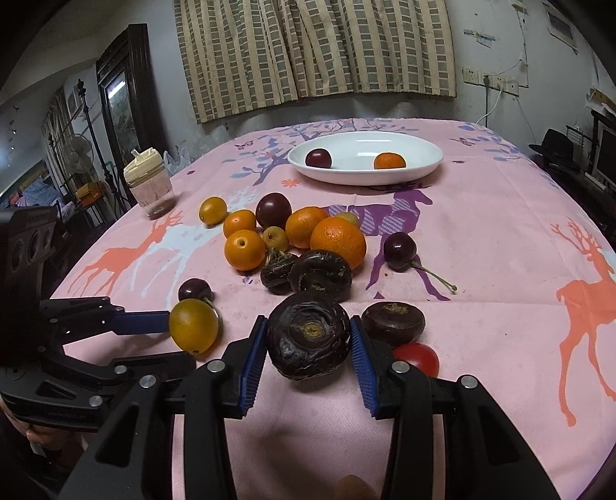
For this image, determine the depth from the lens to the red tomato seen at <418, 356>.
10.3 cm.
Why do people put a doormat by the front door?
It lets people wipe dirt and water off their shoes before coming inside.
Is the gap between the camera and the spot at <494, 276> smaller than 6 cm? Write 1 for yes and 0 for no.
0
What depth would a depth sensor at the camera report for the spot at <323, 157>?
32.3 cm.
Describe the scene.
A table with a pink, deer-patterned cloth holds a scattering of small round fruits and dark wrinkled objects, with a white oval dish farther back. Black gripper arms with blue tips reach in from the near side and the left. Behind the table are patterned curtains and a pale wall.
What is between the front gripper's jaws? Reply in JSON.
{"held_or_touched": "dark brown, wrinkled round object"}
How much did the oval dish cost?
I can't tell what the dish cost from a photo.
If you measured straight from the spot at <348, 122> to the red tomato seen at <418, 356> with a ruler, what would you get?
70.4 cm.
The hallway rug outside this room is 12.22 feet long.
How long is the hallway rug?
12.22 feet
